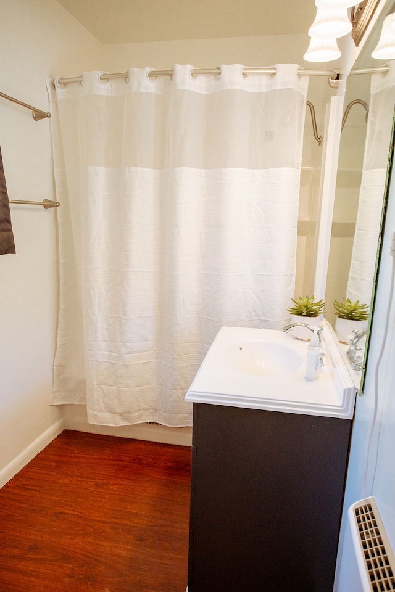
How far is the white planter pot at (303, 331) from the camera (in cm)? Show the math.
Edge pixels: (290, 320), (321, 320)
True size ≈ 14.1 cm
Size in pixels = 321 - 290 = 31 px
Focal length ≈ 360 px
Depth = focal length × true size / size in pixels = 360 × 14.1 / 31 = 163.7 cm
